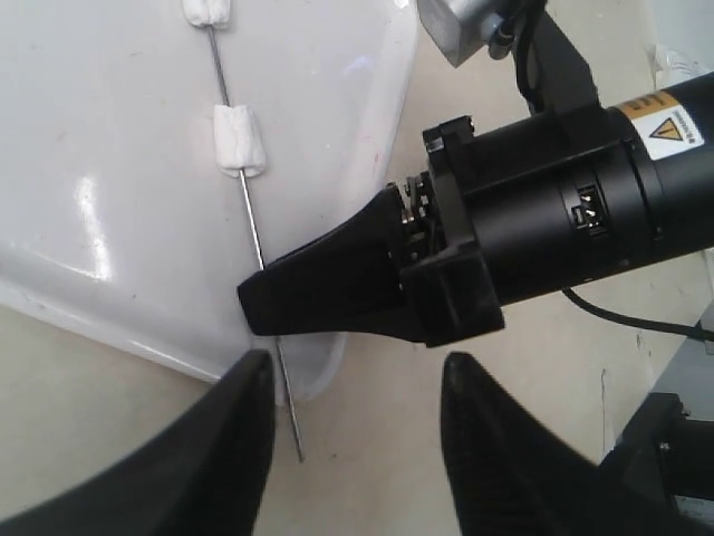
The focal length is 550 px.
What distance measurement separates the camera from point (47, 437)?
0.169m

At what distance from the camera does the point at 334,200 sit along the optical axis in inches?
10.72

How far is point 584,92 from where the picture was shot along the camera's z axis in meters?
0.159

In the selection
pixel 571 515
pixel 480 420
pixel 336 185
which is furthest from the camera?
pixel 336 185

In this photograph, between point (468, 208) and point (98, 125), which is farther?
point (98, 125)

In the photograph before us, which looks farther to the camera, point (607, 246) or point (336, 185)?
point (336, 185)

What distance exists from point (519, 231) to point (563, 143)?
28 mm

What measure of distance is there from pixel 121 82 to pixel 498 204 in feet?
0.477

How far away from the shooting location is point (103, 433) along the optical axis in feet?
0.592

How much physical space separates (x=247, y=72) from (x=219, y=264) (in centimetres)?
9.0

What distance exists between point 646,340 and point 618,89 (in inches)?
11.10

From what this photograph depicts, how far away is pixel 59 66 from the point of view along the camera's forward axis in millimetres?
191

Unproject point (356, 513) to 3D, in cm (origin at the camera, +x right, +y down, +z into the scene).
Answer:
(0.0, 12.3, 25.1)

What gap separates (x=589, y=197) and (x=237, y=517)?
0.119 metres

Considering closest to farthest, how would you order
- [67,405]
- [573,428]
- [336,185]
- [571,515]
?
[571,515]
[67,405]
[336,185]
[573,428]

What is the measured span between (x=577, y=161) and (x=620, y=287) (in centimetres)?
43.3

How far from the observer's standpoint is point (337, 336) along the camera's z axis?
10.21 inches

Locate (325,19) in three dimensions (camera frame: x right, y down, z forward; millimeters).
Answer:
(-16, -118, 292)

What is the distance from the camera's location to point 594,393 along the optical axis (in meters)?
0.452

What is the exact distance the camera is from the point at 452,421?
0.351ft

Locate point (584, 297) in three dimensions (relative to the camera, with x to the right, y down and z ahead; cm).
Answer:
(19.3, 4.7, 46.8)

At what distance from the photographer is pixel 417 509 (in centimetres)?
28.0

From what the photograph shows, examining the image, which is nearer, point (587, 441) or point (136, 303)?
point (136, 303)
